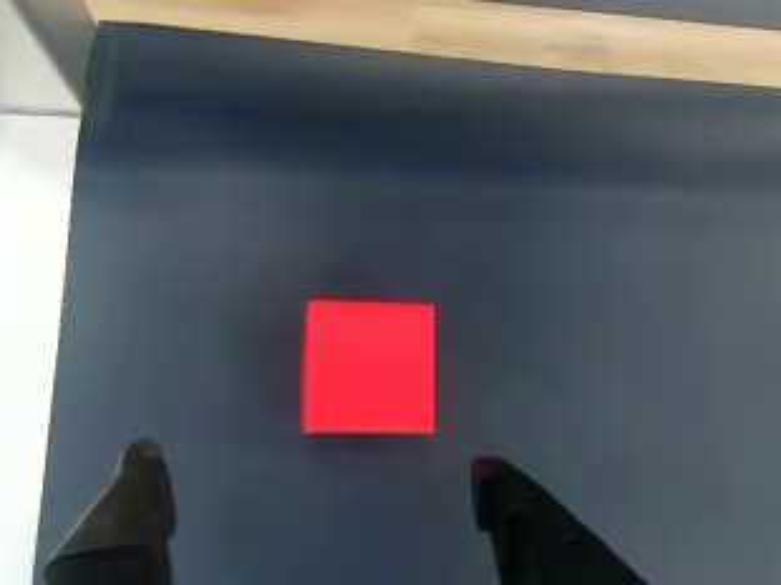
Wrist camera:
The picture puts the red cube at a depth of 143 millimetres.
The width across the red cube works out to 30 millimetres.
